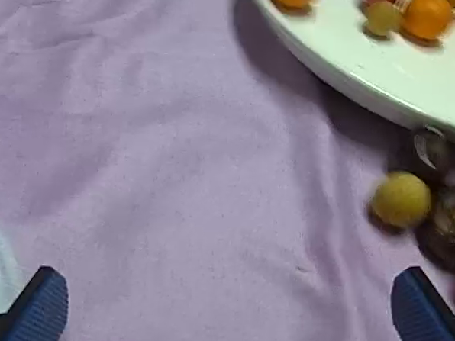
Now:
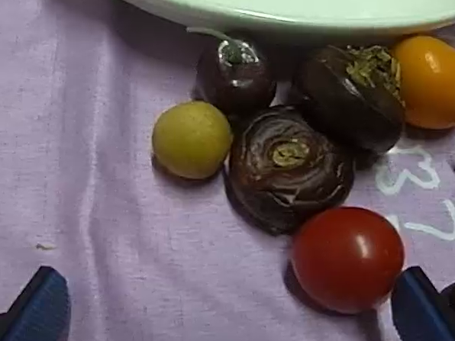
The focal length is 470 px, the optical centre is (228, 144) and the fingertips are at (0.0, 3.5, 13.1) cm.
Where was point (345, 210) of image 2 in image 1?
out of view
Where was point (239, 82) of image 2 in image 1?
[433, 165]
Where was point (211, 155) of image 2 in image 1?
[422, 212]
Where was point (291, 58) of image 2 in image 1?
out of view
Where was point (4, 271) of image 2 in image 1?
[270, 286]
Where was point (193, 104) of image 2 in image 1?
[406, 175]
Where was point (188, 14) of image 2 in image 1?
[385, 107]
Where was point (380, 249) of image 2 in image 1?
out of view
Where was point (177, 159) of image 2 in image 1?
[401, 213]
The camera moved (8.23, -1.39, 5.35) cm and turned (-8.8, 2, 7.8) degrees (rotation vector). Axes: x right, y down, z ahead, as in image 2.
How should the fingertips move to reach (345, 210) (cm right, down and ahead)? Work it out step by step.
Same point in image 1: out of view, so can't triangulate
Depth ≈ 12.6 cm
Right of the camera = (x − centre x) × depth / focal length = (345 − 228) × 12.6 / 470 = 3.1 cm
Down from the camera = (y − centre y) × depth / focal length = (210 − 144) × 12.6 / 470 = 1.8 cm
Offset = (right, down, depth) − fingertips = (3.1, 1.8, 12.6) − (0.0, 3.5, 13.1) = (3.1, -1.7, -0.5) cm
Between the fingers? maybe
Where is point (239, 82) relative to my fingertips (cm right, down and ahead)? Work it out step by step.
Same point in image 1: (433, 165)
Lens distortion: too large to triangulate
Depth ≈ 15.0 cm
Right of the camera = (x − centre x) × depth / focal length = (239 − 228) × 15.0 / 470 = 0.4 cm
Down from the camera = (y − centre y) × depth / focal length = (82 − 144) × 15.0 / 470 = -2.0 cm
Offset = (right, down, depth) − fingertips = (0.4, -2.0, 15.0) − (0.0, 3.5, 13.1) = (0.4, -5.5, 1.9) cm
Between the fingers? no
